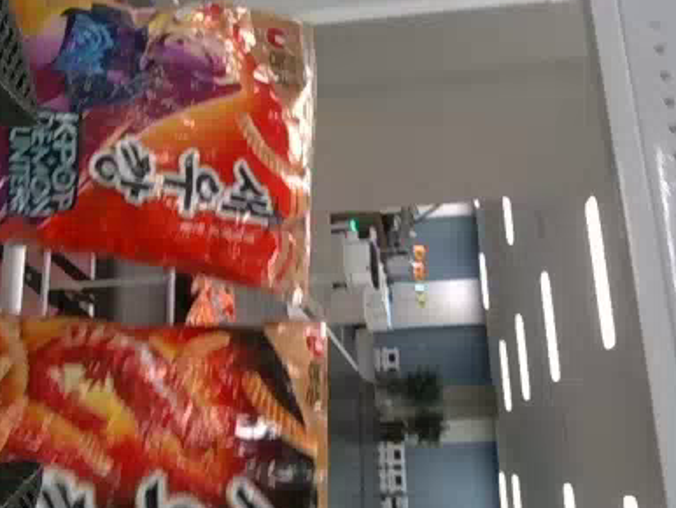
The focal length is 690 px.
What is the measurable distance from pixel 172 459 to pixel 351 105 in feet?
4.717

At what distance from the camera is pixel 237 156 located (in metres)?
0.345

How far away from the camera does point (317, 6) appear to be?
1.381 ft

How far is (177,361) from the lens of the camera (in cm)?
31.3

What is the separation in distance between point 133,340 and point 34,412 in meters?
0.053

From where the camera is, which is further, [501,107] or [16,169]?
[501,107]

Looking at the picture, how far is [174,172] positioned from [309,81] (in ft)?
0.343

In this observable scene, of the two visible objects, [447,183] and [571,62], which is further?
[447,183]

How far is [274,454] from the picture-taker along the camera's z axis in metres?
0.310

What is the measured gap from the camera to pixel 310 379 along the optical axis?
329 mm

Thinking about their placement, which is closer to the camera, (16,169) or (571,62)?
(16,169)

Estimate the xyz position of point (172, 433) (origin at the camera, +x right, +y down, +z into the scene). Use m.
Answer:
(-0.073, 0.079, 0.297)

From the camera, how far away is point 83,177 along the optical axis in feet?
1.044

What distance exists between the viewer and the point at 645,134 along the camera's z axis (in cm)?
37.3

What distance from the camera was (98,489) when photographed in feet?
0.918

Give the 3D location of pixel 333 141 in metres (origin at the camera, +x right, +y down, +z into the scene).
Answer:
(-0.013, -0.290, 1.799)

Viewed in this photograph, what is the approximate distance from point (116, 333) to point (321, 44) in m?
1.356

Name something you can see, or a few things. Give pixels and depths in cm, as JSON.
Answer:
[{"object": "orange bag", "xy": [154, 137], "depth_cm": 32.9}]
